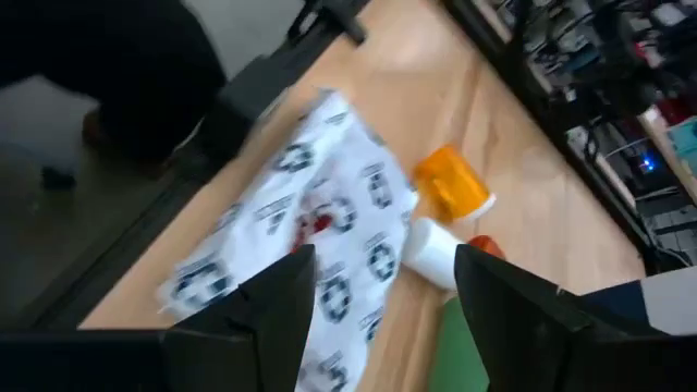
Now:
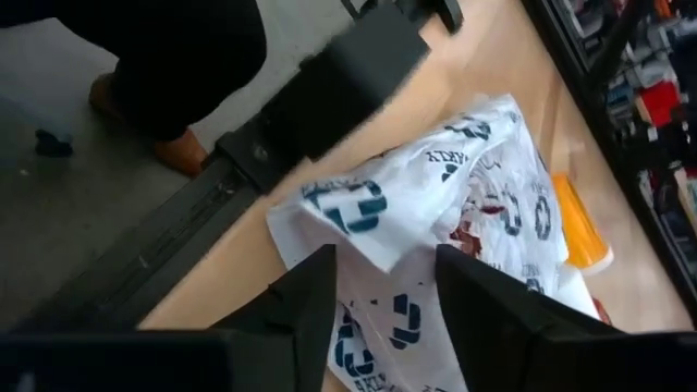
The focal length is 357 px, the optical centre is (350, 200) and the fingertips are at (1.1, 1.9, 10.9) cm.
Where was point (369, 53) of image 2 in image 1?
[248, 96]
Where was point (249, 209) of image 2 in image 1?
[195, 195]
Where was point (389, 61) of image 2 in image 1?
[262, 98]
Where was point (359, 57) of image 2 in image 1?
[242, 99]
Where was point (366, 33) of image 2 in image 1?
[246, 83]
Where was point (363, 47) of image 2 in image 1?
[244, 93]
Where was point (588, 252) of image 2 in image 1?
[475, 198]
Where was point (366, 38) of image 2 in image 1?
[246, 87]
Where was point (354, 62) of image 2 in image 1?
[238, 104]
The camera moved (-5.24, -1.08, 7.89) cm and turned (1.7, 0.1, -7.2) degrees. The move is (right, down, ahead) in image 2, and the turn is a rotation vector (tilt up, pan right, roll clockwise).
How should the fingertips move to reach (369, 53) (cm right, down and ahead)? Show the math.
Same point in image 1: (248, 96)
Lens distortion: small
Without the rotation = (248, 96) rotated by (-1.7, -0.1, 7.2) degrees = (261, 95)
Disparity in x = 261 − 369 = -108 px
Pixels from centre = 261 − 350 = -89 px
Depth = (focal length × move right − pixels from centre × move ahead) / disparity = (357 × (-5.24) − (-89) × 7.89) / (-108) = (-1870.68 − (-702.21)) / (-108) = -1168.47 / (-108) = 10.8 cm
Right of the camera = (x − centre x) × depth / focal length = (369 − 350) × 10.8 / 357 = 0.6 cm
Down from the camera = (y − centre y) × depth / focal length = (53 − 200) × 10.8 / 357 = -4.4 cm
Offset = (right, down, depth) − fingertips = (0.6, -4.4, 10.8) − (1.1, 1.9, 10.9) = (-0.5, -6.3, -0.1) cm
Would closing now pinch that exact spot? no
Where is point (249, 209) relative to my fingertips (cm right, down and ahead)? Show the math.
Same point in image 1: (195, 195)
Lens distortion: small
Without the rotation = (195, 195) rotated by (-1.7, -0.1, 7.2) degrees = (196, 186)
Disparity in x = 196 − 249 = -53 px
Pixels from centre = 196 − 350 = -154 px
Depth = (focal length × move right − pixels from centre × move ahead) / disparity = (357 × (-5.24) − (-154) × 7.89) / (-53) = (-1870.68 − (-1215.06)) / (-53) = -655.62 / (-53) = 12.4 cm
Right of the camera = (x − centre x) × depth / focal length = (249 − 350) × 12.4 / 357 = -3.5 cm
Down from the camera = (y − centre y) × depth / focal length = (209 − 200) × 12.4 / 357 = 0.3 cm
Offset = (right, down, depth) − fingertips = (-3.5, 0.3, 12.4) − (1.1, 1.9, 10.9) = (-4.6, -1.6, 1.5) cm
Would closing now pinch that exact spot? no
